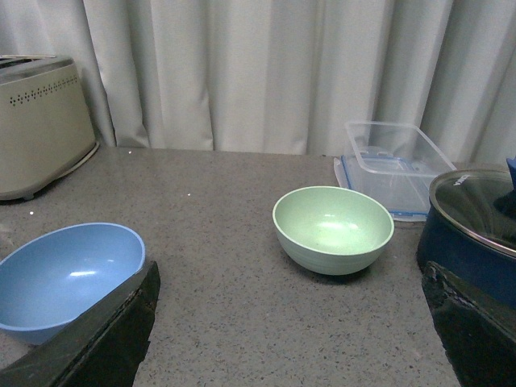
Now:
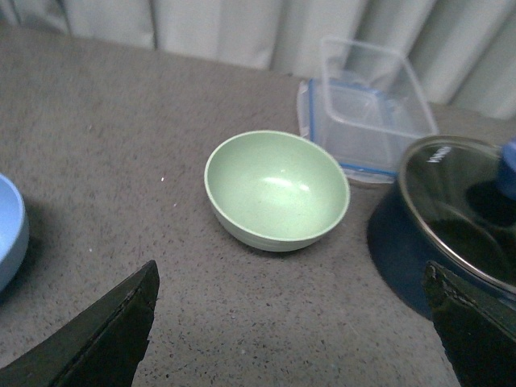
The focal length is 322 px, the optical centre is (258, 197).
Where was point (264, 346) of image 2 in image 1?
[344, 352]
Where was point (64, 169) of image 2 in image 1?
[157, 234]
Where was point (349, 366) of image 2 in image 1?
[427, 367]
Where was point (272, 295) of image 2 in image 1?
[342, 313]
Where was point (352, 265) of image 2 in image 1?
[410, 287]
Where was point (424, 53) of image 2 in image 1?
[435, 124]
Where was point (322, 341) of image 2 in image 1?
[397, 347]
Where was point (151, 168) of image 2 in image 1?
[224, 228]
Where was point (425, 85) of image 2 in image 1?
[441, 147]
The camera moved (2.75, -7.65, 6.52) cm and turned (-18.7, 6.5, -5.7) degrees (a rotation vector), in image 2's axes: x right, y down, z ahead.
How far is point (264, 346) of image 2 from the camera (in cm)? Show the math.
In image 1: (344, 352)
Lens distortion: small
Without the rotation = (344, 352) rotated by (18.7, -6.5, 5.7) degrees = (290, 240)
Disparity in y = 240 - 346 = -106 px
Pixels from centre = 240 - 197 = 43 px
Depth = (focal length × move down - pixels from centre × move ahead) / disparity = (322 × (-7.65) - 43 × 6.52) / (-106) = (-2463.3 - 280.36) / (-106) = -2743.66 / (-106) = 25.9 cm
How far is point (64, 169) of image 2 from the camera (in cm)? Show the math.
In image 1: (157, 234)
Lens distortion: small
Without the rotation = (157, 234) rotated by (18.7, -6.5, 5.7) degrees = (114, 114)
Disparity in y = 114 - 169 = -55 px
Pixels from centre = 114 - 197 = -83 px
Depth = (focal length × move down - pixels from centre × move ahead) / disparity = (322 × (-7.65) - (-83) × 6.52) / (-55) = (-2463.3 - (-541.16)) / (-55) = -1922.14 / (-55) = 34.9 cm
